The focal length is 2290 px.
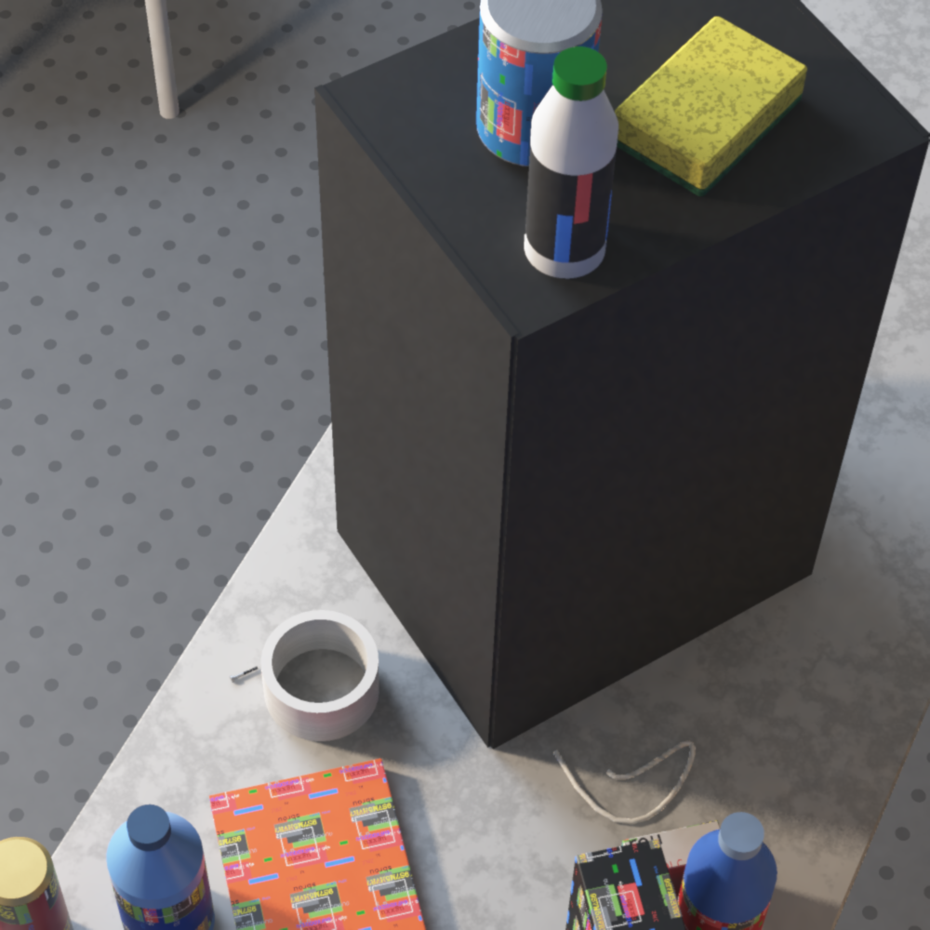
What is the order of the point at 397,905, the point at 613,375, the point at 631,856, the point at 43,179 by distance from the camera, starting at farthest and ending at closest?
the point at 43,179
the point at 397,905
the point at 631,856
the point at 613,375

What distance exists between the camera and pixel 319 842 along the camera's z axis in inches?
69.12

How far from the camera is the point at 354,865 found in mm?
1745

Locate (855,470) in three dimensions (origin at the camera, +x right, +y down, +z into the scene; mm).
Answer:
(337, 4, 1982)

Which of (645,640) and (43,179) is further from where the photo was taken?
(43,179)

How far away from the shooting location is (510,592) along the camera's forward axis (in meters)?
1.632

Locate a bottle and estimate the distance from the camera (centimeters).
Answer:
(728, 878), 158.4 centimeters

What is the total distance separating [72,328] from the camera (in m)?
3.097

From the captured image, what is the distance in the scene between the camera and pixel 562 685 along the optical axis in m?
1.805

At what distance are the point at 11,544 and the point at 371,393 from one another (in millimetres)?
1330

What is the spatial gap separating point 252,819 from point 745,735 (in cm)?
39.8

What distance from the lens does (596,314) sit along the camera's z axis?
1412 millimetres

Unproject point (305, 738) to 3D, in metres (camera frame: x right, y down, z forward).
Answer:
(-0.127, 0.218, 1.824)

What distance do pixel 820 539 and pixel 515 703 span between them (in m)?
0.296

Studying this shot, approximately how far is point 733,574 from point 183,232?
155.1 centimetres

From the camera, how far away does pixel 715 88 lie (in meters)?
1.461

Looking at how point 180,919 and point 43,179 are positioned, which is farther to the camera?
point 43,179

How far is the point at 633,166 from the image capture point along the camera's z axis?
1463 millimetres
